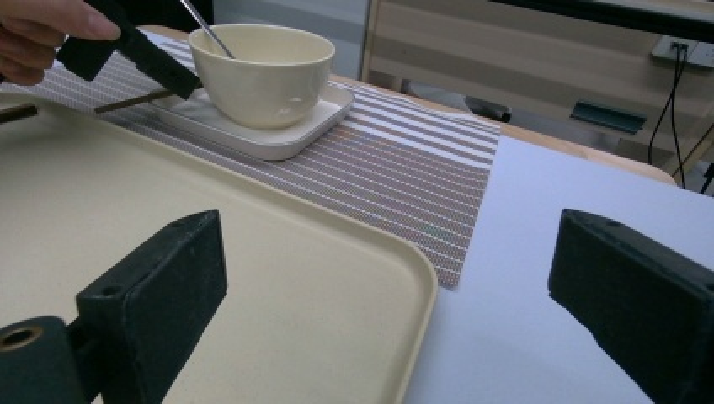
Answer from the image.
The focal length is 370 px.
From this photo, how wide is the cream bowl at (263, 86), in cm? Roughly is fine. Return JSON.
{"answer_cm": 10}
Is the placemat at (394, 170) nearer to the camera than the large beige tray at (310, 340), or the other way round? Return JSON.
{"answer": "large beige tray"}
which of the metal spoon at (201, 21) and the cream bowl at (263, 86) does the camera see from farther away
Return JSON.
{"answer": "metal spoon"}
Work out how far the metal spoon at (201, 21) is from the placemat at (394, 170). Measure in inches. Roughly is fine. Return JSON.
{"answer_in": 8}
